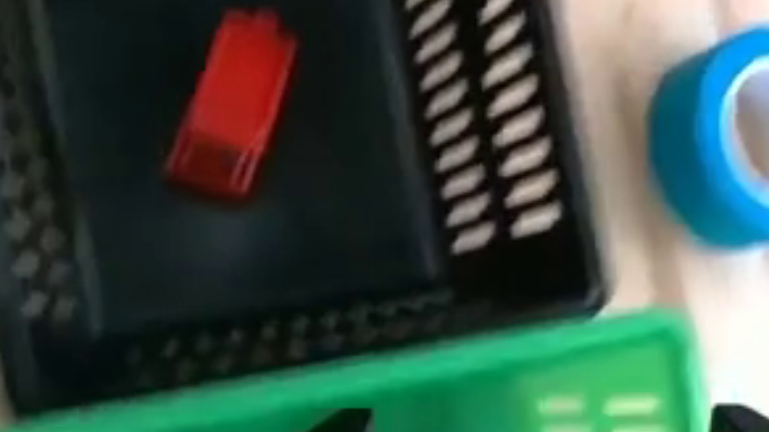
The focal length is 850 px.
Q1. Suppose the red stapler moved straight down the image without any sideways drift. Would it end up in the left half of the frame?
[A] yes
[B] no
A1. A

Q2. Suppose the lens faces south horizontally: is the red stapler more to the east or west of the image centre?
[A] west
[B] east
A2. B

